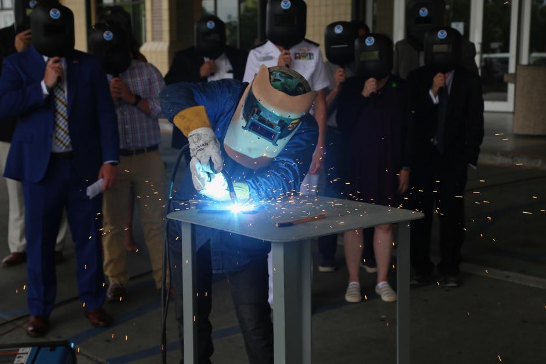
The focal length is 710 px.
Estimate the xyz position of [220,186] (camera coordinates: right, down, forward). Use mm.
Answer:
(-206, 17, 2777)

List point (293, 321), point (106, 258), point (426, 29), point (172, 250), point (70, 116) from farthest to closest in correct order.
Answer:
point (426, 29)
point (106, 258)
point (70, 116)
point (172, 250)
point (293, 321)

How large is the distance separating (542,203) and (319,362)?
464 centimetres

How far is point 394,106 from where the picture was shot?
4551mm

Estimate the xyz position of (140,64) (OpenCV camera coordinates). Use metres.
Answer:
(-0.90, -0.80, 4.82)

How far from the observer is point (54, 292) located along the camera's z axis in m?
4.21

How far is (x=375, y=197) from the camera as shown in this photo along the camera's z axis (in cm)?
462

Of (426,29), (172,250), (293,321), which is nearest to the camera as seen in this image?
(293,321)

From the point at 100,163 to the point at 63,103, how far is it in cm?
42

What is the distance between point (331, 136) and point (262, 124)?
2.33 meters

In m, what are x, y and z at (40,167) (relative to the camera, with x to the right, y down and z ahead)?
(-1.32, -0.08, 4.00)

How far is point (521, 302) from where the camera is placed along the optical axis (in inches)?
180

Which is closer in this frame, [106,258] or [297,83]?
[297,83]

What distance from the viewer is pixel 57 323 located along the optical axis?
14.3ft

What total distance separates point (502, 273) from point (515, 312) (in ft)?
2.72

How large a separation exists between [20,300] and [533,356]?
10.7 ft

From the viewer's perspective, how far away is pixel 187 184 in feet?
10.5

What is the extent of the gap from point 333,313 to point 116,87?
202cm

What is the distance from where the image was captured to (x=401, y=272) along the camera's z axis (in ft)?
9.62

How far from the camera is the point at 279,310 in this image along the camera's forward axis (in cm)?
255

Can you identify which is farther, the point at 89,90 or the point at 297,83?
the point at 89,90

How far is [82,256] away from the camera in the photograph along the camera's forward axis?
13.9 ft
